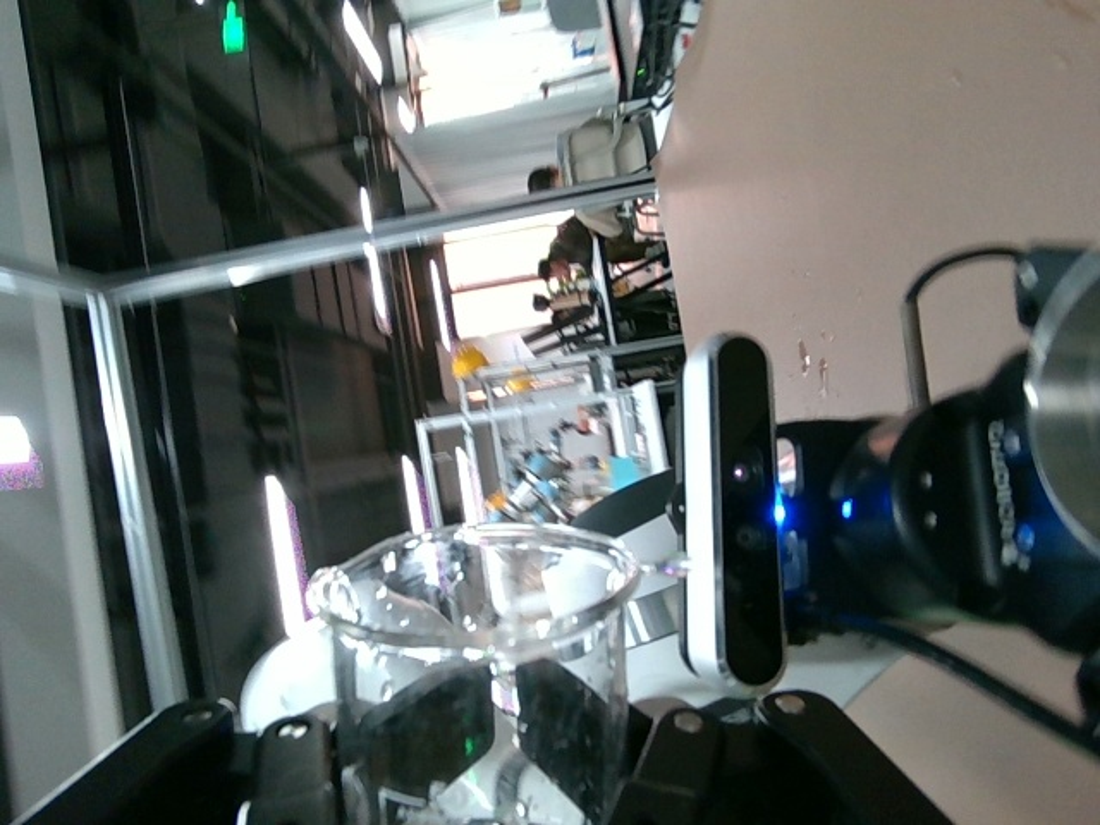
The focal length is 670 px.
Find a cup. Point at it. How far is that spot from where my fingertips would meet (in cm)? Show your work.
Where the fingertips would meet: at (510, 657), depth ≈ 16.4 cm
Cup: at (478, 652), depth ≈ 9.9 cm
Forward = object depth − fingertip depth = 9.9 − 16.4 = -6.5 cm
Right of the fingertips ≈ 0.0 cm
Down from the fingertips ≈ -2.4 cm
Total distance = √(forward² + right² + down²) = √((-6.5)² + 0.0² + (-2.4)²) = 6.9 cm
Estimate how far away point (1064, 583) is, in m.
0.154
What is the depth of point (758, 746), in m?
0.102
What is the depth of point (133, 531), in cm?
134.0
